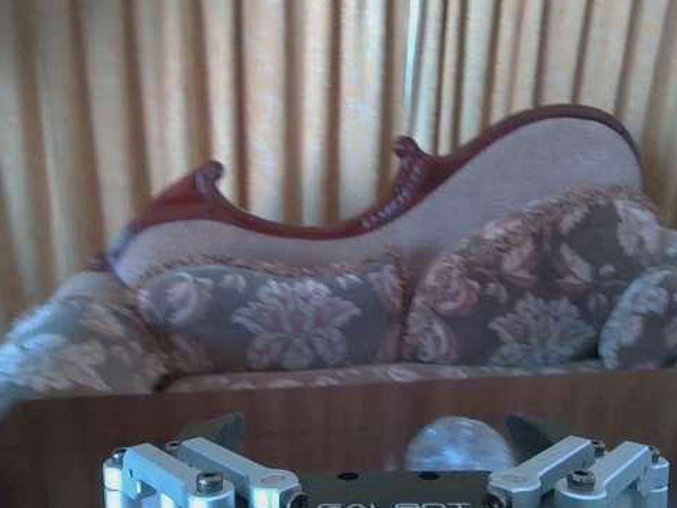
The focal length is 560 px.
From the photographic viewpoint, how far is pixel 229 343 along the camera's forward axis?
4.434 feet

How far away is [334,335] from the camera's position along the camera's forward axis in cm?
141.0

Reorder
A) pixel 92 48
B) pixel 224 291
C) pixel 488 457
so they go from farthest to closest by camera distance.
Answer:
pixel 92 48
pixel 224 291
pixel 488 457

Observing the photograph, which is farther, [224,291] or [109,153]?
[109,153]

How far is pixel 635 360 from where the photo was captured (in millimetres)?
1260

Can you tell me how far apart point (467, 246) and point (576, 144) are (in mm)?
506

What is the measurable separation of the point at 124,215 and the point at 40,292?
1.434 ft

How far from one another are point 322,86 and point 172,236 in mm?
883

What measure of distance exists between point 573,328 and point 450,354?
35.0 cm

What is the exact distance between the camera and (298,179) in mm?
2160

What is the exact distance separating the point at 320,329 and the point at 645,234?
921 millimetres

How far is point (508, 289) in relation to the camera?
1.45 metres

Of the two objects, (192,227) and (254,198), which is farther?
(254,198)

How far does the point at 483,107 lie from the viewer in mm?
2249

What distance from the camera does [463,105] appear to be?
2224mm

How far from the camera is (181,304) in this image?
1.33 m

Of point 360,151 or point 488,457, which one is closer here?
point 488,457

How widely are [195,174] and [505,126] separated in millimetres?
930

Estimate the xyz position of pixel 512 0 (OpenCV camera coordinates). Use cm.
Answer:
(66.1, -95.7, 215.6)

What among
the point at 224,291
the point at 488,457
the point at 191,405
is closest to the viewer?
the point at 488,457

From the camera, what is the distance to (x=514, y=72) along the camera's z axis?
2.22 metres

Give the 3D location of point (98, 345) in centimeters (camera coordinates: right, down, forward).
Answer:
(-49.7, 18.9, 114.1)

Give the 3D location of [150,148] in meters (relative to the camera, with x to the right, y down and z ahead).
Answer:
(-0.688, -0.381, 2.068)
